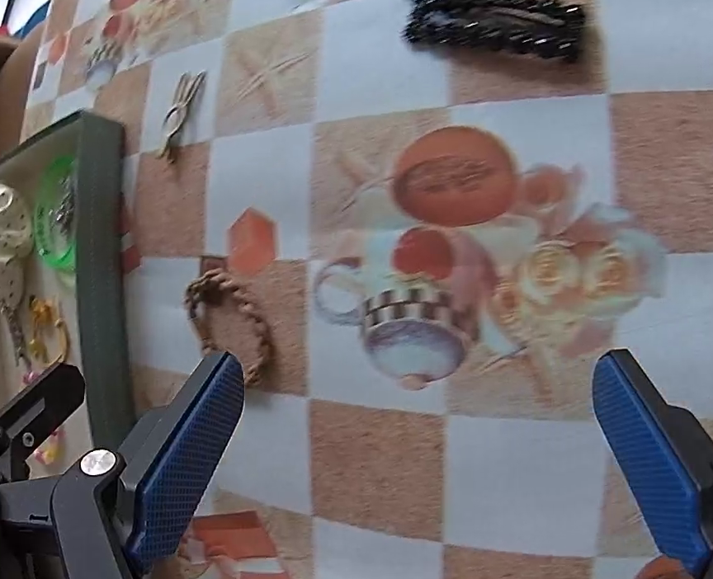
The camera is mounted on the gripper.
Taking 15 cm as the threshold, is the surface at 186,257 beyond it from the camera? -> Yes.
Taking 40 cm as the threshold, is the surface at 422,115 beyond it from the camera? -> No.
Taking 16 cm as the threshold, is the surface at 707,439 beyond it from the camera? -> No.
Taking 10 cm as the threshold, is the surface at 602,511 beyond it from the camera? -> Yes.
Taking 22 cm as the threshold, is the surface at 77,22 beyond it from the camera? -> Yes.
Taking 50 cm as the threshold, is the surface at 192,331 beyond it from the camera? -> No.
From this vantage point, how far off is the surface at 235,92? Tell me briefly. -> The z-distance from the camera to the surface at 235,92 is 25.6 cm.
